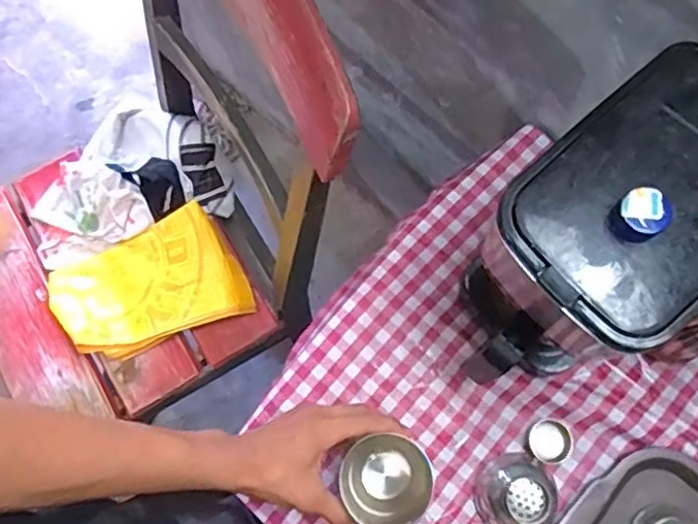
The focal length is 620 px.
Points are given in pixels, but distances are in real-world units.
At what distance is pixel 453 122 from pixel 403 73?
0.296 ft

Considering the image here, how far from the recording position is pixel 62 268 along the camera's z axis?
91.4 centimetres

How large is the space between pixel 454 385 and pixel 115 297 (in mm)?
518

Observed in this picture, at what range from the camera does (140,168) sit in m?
0.89

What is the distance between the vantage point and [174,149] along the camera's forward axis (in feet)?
2.98

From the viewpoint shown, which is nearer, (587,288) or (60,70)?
(587,288)

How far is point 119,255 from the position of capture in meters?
0.90

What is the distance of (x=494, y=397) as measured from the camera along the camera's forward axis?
588 millimetres

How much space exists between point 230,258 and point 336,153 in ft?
1.38

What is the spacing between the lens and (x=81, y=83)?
1425 millimetres

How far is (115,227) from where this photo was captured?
904mm

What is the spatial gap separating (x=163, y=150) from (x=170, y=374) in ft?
1.08

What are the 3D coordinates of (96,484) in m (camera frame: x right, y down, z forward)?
(-0.164, 0.145, 0.410)

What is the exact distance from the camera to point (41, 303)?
90.1cm

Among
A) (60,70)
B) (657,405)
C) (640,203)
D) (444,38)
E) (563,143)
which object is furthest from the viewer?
(60,70)

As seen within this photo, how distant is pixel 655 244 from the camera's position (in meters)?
0.37

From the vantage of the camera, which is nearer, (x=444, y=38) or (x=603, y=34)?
(x=603, y=34)

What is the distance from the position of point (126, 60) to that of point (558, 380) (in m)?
1.29

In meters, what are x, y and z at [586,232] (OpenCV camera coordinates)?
(0.146, -0.018, 0.372)

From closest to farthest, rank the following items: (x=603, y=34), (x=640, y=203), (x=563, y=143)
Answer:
(x=640, y=203), (x=563, y=143), (x=603, y=34)

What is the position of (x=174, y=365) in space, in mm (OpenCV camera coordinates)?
(-240, 143, 863)

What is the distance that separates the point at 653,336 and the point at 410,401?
11.03 inches

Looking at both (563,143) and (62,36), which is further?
(62,36)
